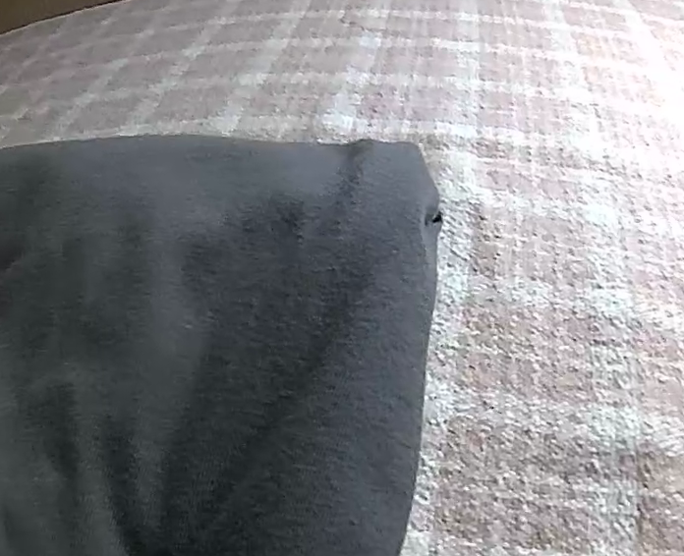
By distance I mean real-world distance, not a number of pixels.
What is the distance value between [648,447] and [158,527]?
0.407 feet

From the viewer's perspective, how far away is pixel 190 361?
0.152 metres

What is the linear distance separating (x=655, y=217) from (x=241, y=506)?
167 millimetres

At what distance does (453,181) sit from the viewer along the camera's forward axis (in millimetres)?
212

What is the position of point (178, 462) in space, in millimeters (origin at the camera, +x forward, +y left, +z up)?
(134, 39, -42)

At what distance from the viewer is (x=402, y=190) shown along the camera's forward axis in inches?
7.54

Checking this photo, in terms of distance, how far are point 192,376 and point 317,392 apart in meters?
0.034

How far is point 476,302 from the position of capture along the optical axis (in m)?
0.175

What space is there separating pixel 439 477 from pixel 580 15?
0.981 ft

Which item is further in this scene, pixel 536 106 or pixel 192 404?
pixel 536 106

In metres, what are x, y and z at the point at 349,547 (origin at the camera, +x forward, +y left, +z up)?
(0.114, -0.002, -0.054)

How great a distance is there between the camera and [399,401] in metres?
0.139

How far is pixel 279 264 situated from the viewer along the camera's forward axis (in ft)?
0.563

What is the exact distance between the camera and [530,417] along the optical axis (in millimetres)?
149

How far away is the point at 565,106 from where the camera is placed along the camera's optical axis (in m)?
0.244

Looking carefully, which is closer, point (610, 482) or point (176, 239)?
point (610, 482)

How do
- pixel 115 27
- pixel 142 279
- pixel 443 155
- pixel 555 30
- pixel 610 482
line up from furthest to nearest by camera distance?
pixel 115 27, pixel 555 30, pixel 443 155, pixel 142 279, pixel 610 482

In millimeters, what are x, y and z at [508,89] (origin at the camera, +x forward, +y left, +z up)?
(255, -73, 87)

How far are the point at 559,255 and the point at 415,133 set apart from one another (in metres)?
0.081

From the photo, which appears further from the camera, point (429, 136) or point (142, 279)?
point (429, 136)

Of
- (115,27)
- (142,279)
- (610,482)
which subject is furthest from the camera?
(115,27)

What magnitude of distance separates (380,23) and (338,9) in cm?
3.6

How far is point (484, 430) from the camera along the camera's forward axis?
14.8 centimetres
